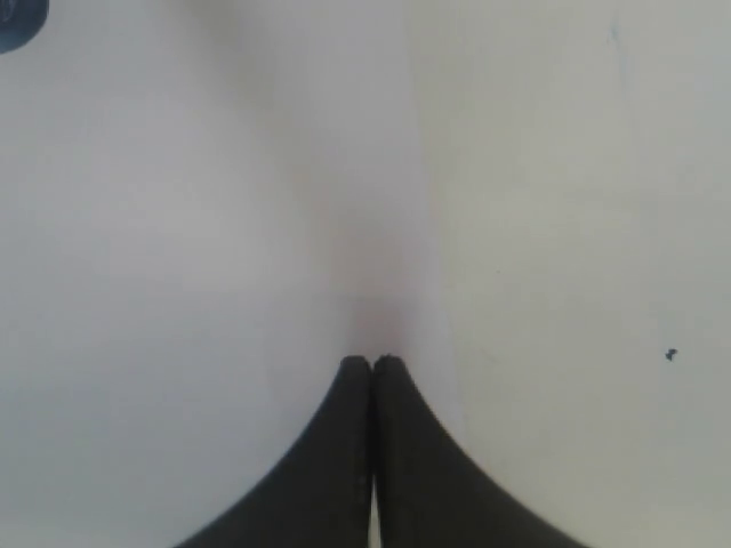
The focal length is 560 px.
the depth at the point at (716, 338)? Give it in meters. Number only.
0.15
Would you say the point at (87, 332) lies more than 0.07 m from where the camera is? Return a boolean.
true
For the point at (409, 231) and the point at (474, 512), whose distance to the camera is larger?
point at (409, 231)
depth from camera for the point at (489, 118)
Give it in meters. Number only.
0.15
